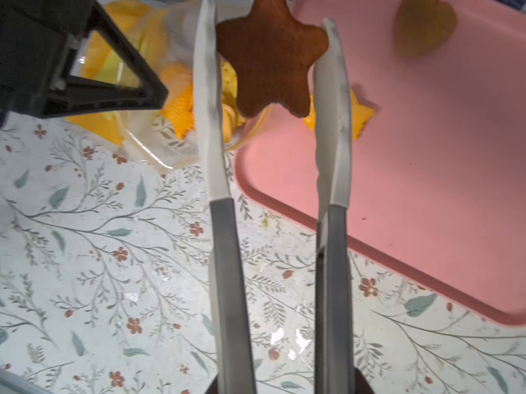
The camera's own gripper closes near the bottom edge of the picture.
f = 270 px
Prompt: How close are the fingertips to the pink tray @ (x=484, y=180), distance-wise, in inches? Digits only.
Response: 9.5

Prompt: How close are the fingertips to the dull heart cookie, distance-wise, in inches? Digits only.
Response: 10.7

